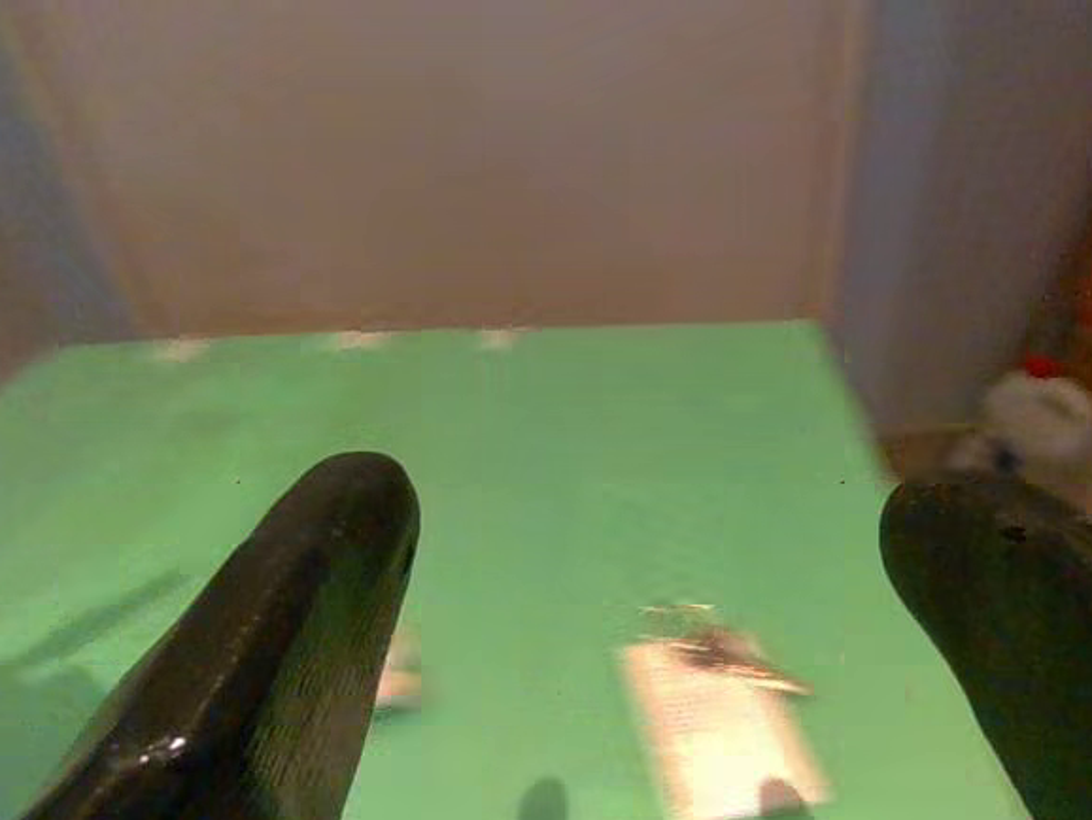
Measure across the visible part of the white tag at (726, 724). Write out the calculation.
Actual span ≈ 5.5 cm
Endpoints: (646, 747), (782, 708)
Span in pixels = √((782 − 646)² + (747 − 708)²) = 141 px
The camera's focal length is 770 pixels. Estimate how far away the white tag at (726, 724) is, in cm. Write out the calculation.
Distance = focal length × actual span ÷ span in pixels = 770 × 5.5 ÷ 141 = 30.0 cm
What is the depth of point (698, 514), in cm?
40.1
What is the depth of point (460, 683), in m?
0.31
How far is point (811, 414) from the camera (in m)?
0.49
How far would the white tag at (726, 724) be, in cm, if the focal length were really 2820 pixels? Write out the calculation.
Distance = focal length × actual span ÷ span in pixels = 2820 × 5.5 ÷ 141 = 110.0 cm
